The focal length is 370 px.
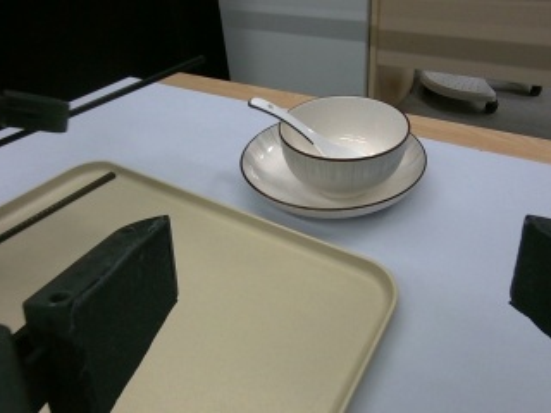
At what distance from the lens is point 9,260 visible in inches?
13.25

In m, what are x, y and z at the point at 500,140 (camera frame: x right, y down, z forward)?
(0.282, -0.083, 0.445)

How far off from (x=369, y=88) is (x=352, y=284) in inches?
55.03

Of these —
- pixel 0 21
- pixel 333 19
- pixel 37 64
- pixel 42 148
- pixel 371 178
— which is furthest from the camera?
pixel 333 19

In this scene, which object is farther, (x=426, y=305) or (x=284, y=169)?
(x=284, y=169)

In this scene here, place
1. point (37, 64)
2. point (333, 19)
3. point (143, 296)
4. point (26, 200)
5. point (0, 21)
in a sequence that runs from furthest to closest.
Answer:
point (333, 19) > point (37, 64) > point (0, 21) > point (26, 200) > point (143, 296)

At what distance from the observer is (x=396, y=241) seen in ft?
0.99

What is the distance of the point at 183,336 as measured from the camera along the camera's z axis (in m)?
0.26

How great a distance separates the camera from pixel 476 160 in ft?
1.26

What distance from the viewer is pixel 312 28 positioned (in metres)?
1.49

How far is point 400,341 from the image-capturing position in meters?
0.23

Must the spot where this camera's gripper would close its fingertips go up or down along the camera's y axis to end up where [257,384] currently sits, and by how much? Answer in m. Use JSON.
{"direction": "down", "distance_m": 0.098}

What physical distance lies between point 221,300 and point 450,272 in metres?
0.17

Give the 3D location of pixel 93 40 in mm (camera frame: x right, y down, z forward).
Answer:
(-576, -531, 1242)

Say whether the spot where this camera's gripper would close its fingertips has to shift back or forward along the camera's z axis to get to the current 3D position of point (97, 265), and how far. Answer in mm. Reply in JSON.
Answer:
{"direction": "back", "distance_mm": 42}

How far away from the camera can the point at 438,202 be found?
1.109 ft

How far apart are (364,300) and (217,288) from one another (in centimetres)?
10.9

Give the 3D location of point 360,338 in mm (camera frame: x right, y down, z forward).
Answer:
(56, 85, 238)

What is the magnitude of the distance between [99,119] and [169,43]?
1051 millimetres

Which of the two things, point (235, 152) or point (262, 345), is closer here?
point (262, 345)

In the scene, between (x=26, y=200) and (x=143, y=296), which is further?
(x=26, y=200)

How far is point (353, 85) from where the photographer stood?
1536 mm

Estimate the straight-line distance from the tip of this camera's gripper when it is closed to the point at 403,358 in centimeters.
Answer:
15.6

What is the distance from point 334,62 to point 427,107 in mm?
574

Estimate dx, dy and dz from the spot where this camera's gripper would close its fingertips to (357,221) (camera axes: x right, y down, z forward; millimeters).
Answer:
(54, 5, 218)

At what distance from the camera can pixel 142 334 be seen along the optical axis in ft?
0.25

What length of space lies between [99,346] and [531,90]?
2260 mm
